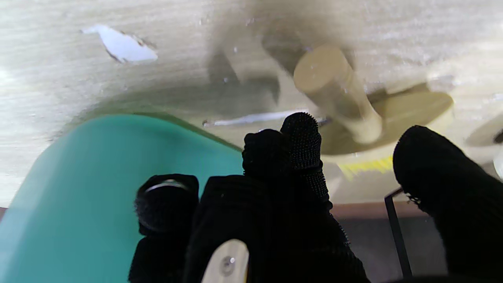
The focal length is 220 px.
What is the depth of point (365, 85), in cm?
11.9
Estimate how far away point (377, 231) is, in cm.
43.2
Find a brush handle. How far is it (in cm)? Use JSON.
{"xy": [325, 79], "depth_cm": 7.9}
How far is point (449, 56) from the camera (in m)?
0.101
